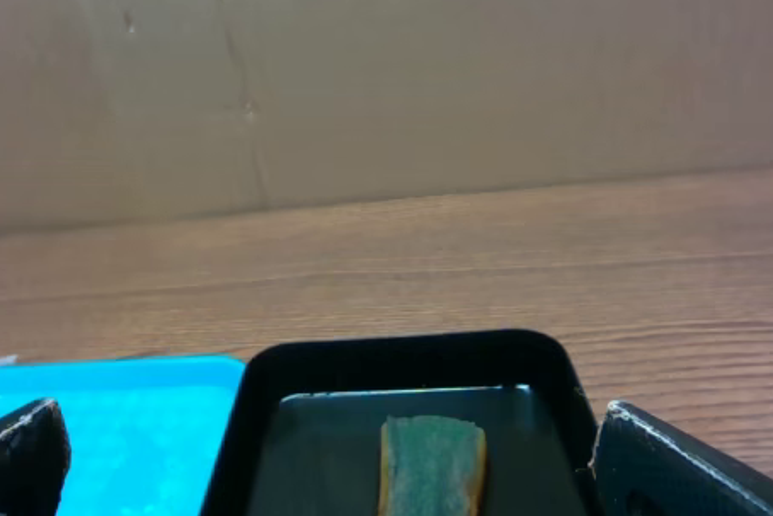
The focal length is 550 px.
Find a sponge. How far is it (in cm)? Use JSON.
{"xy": [433, 469], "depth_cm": 27.0}
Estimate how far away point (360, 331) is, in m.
0.424
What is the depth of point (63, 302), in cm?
53.3
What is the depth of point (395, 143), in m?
0.613
